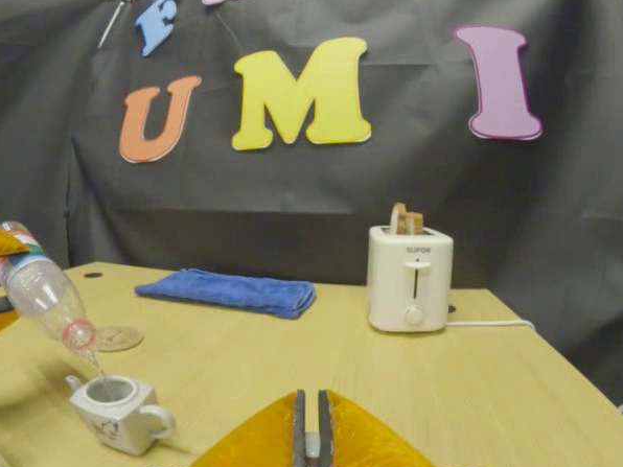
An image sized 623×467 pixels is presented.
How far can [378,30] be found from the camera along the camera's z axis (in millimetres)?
629

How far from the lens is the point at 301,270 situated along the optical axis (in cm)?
74.2

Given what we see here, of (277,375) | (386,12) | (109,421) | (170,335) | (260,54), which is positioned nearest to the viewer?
(109,421)

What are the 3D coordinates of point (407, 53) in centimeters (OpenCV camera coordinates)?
(20.5, -44.7, 60.5)

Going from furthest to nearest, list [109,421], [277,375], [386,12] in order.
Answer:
[386,12] → [277,375] → [109,421]

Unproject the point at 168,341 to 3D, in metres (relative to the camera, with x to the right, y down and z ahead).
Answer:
(-0.205, 0.172, 0.421)

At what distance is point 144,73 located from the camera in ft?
2.94

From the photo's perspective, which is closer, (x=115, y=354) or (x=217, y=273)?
(x=115, y=354)

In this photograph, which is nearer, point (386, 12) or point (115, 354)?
point (115, 354)

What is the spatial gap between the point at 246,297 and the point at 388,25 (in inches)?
29.33

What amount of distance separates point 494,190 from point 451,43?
0.38 m

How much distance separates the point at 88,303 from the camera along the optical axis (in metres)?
0.53

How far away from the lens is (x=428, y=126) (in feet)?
1.97

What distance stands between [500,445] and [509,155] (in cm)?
56.6

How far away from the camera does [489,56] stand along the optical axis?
1.713 ft

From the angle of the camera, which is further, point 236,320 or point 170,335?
point 236,320

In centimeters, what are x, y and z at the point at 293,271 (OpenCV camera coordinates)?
(-4.2, 9.7, 74.8)

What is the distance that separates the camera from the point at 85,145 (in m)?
0.91

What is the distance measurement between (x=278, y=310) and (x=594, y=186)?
675mm

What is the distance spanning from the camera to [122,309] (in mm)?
522

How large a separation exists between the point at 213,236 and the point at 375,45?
64.7 centimetres

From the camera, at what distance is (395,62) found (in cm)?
61.7

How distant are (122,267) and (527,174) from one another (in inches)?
40.91
